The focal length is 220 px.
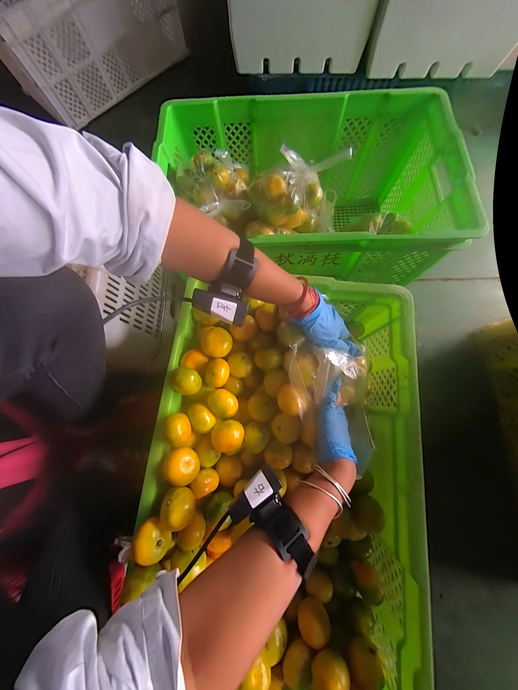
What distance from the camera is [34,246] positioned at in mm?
149

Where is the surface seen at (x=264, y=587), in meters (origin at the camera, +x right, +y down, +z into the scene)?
(0.005, 0.221, 0.202)

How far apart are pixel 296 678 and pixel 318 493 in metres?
0.279

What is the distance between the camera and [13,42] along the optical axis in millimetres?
655

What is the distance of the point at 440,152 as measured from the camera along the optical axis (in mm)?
490

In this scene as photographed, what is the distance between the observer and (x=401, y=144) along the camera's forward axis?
58.5 centimetres

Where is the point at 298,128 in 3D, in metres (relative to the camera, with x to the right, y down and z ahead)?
(0.101, -0.550, 0.562)

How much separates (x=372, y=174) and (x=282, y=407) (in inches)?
30.03

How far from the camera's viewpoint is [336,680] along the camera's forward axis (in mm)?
289

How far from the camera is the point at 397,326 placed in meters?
0.383

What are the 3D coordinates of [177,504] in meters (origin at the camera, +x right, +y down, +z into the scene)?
(-0.110, 0.215, 0.299)

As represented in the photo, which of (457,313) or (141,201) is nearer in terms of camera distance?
(141,201)

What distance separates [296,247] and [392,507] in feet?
1.568

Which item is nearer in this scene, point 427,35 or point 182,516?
point 182,516

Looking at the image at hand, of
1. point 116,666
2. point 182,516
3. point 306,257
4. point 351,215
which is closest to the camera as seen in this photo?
point 116,666

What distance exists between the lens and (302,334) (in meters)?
0.343

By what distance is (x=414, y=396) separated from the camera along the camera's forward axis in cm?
34.3

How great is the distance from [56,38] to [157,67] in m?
0.357

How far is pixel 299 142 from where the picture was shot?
597mm

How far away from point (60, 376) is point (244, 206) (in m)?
0.480

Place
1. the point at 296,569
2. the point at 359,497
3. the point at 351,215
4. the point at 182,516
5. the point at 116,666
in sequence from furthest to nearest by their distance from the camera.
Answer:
1. the point at 351,215
2. the point at 359,497
3. the point at 182,516
4. the point at 296,569
5. the point at 116,666

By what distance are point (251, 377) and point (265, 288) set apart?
178mm

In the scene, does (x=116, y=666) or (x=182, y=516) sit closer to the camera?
(x=116, y=666)
